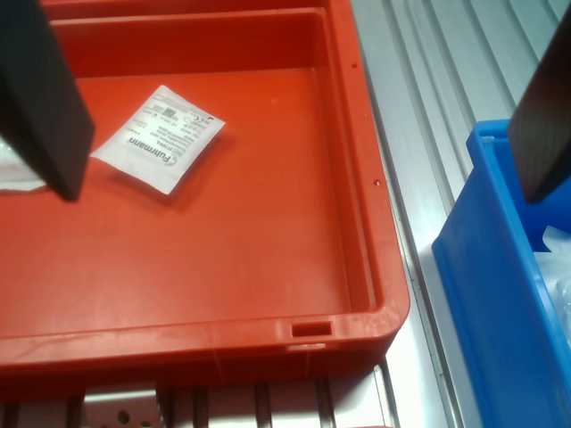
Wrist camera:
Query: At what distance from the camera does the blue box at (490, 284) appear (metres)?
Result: 0.323
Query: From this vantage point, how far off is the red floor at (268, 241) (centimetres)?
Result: 41.0
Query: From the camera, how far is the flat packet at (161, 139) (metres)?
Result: 0.413
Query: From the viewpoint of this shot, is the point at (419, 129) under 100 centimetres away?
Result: Yes.
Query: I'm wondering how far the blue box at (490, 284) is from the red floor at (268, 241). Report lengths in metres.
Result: 0.160
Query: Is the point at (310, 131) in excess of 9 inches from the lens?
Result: Yes.
